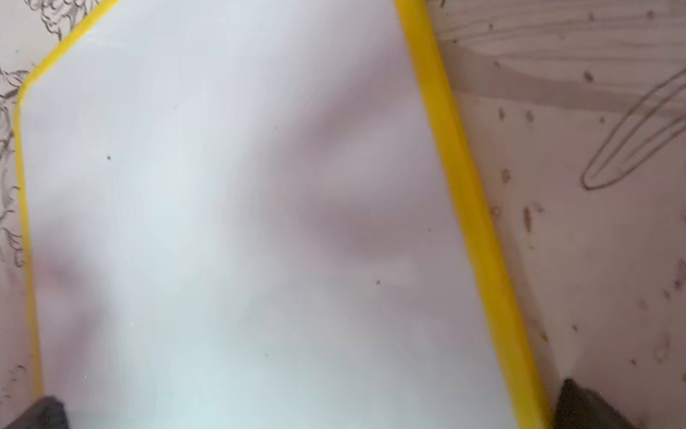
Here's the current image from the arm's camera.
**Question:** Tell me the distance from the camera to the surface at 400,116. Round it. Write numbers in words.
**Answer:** twelve centimetres

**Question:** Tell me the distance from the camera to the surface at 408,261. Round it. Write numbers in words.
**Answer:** twelve centimetres

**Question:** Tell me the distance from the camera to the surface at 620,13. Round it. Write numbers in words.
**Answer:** ten centimetres

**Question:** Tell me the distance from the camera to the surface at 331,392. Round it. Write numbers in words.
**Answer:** fourteen centimetres

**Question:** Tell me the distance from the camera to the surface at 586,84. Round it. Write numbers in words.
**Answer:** ten centimetres

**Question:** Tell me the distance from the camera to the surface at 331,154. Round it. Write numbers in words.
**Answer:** thirteen centimetres

